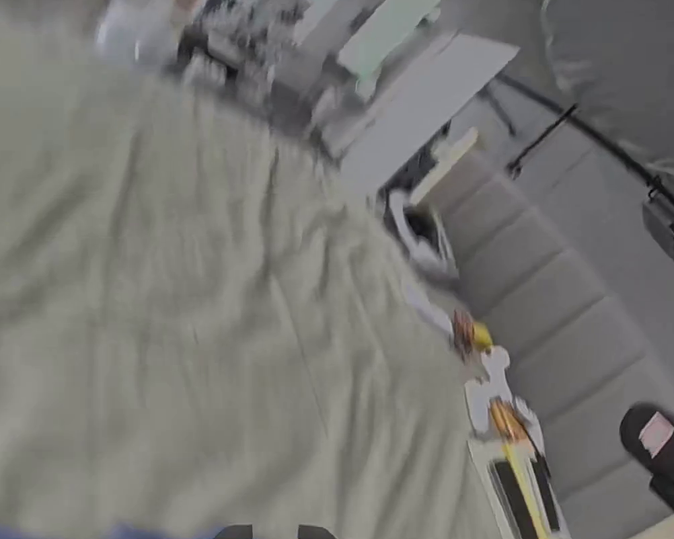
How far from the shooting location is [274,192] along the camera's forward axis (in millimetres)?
641

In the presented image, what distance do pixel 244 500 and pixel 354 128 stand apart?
12.800 feet

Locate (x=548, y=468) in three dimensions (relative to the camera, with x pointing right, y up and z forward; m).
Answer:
(0.478, -0.391, 0.675)

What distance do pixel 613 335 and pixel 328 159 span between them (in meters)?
3.44

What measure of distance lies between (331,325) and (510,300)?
63.6 cm

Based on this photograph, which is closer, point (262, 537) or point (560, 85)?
point (262, 537)

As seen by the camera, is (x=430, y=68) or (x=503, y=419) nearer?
(x=503, y=419)

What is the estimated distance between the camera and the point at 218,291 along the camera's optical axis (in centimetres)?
34.6

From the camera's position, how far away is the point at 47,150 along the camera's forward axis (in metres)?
0.31

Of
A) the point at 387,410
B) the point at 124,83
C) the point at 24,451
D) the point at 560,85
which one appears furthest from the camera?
the point at 560,85

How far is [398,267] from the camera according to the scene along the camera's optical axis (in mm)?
835

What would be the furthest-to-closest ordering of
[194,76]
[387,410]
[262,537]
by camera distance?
[194,76]
[387,410]
[262,537]

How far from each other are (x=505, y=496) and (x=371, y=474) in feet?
1.04

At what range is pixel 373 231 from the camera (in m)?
0.91

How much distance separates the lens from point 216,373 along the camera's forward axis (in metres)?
0.27

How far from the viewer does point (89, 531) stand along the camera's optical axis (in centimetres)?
12.7

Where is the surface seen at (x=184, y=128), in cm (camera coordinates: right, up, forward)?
(-24.4, 25.1, 59.7)

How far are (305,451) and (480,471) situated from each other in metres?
0.34

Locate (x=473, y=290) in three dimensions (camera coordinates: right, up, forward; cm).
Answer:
(36.5, -4.3, 99.6)

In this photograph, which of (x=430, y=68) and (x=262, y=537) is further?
(x=430, y=68)

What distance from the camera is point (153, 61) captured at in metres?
2.93

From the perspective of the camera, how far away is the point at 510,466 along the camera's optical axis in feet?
1.81

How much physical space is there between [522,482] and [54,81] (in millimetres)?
986
